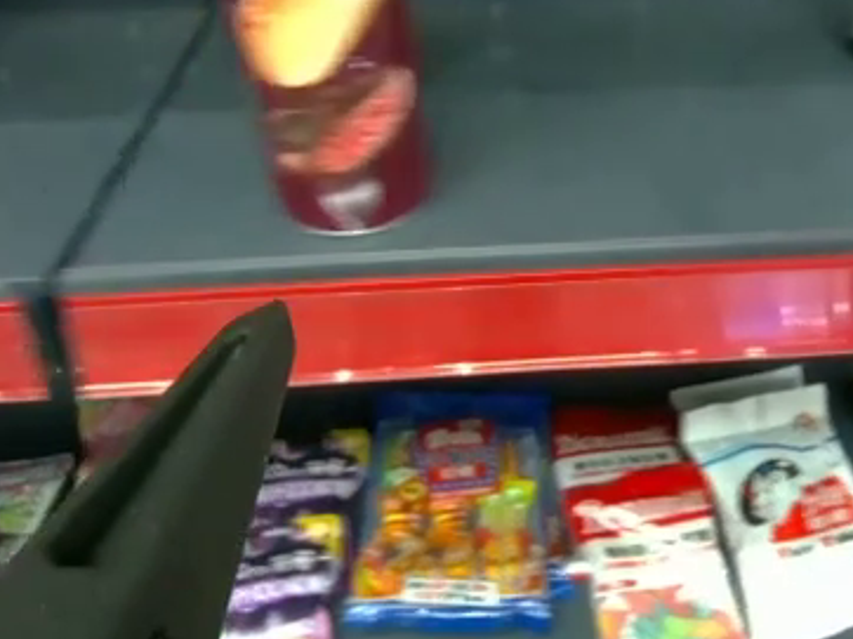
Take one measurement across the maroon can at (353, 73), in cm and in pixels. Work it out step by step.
Physical size: about 5.9 cm
Opposite edges: (255, 84), (419, 66)
Apparent size = sqrt((419 - 255)^2 + (84 - 66)^2) = 165 px
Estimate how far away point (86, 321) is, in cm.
29.2
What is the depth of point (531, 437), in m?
0.722
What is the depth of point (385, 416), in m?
0.729
